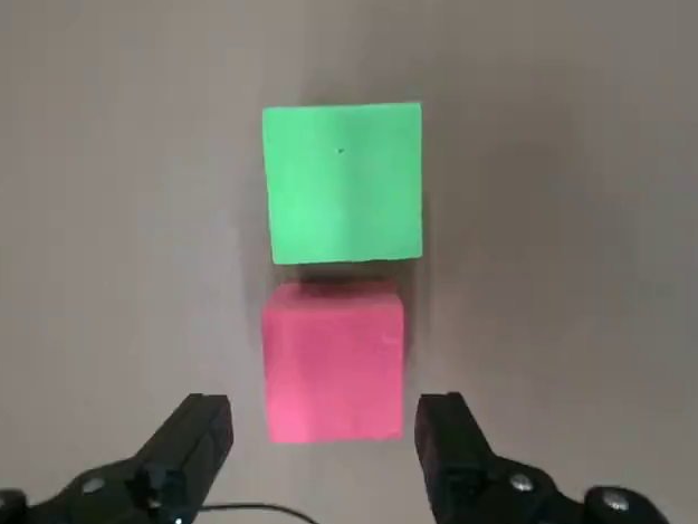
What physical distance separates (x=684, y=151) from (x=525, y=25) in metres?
0.106

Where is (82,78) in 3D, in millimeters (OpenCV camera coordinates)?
(-131, -90, 213)

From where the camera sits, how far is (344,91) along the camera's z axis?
215mm

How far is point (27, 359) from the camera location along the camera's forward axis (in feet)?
0.774

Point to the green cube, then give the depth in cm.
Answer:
[342, 183], 16.8 cm

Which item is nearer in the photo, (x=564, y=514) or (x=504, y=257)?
(x=564, y=514)

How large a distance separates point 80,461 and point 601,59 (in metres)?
0.355

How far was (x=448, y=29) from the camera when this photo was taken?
8.29 inches

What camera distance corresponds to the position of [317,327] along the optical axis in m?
0.179

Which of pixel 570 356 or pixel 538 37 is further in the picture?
pixel 570 356

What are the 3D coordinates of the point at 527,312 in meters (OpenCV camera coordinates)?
(0.098, 0.028, 0.235)

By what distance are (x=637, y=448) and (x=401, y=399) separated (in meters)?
0.169

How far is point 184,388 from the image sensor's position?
24.0cm

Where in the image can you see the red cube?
[333,359]

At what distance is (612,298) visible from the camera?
0.767ft

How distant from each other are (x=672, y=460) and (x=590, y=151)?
7.51 inches

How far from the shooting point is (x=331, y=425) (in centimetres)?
18.5

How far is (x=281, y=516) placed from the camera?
25.4cm

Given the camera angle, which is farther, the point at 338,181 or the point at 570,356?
the point at 570,356
